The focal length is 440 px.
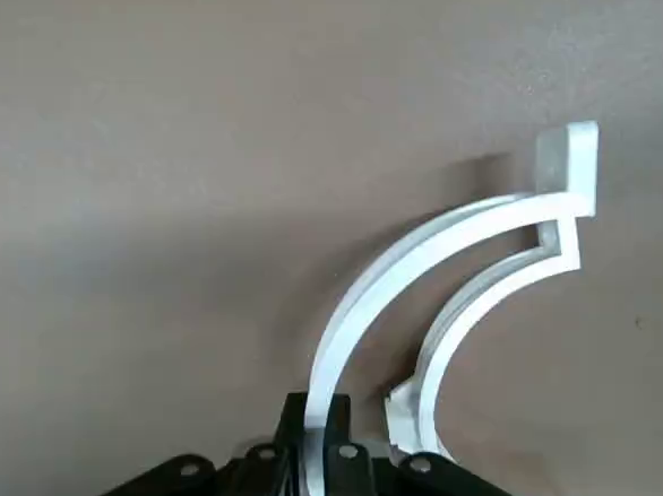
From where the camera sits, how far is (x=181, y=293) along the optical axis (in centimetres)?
18.0

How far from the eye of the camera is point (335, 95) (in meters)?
0.164

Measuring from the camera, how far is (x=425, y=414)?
16.0cm

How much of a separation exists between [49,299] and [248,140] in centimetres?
10.9

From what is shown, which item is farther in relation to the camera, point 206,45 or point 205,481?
point 206,45

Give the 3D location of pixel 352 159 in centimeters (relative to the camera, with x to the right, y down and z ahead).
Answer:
(0.8, -3.3, 16.7)

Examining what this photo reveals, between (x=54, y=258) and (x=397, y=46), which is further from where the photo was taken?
(x=54, y=258)

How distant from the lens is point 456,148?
0.534 ft

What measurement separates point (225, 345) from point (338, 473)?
9.7 cm

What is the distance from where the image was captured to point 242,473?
100 mm

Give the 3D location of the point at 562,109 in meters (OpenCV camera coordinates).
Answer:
(0.084, -0.051, 0.157)

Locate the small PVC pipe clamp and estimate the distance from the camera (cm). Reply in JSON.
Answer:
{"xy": [491, 298], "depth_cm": 15.4}

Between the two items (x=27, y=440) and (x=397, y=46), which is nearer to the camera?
(x=397, y=46)

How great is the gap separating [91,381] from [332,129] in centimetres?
14.8

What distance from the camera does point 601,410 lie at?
17.2cm

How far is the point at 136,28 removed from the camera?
0.554ft

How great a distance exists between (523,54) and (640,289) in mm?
100

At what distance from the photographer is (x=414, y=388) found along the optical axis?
16.4cm
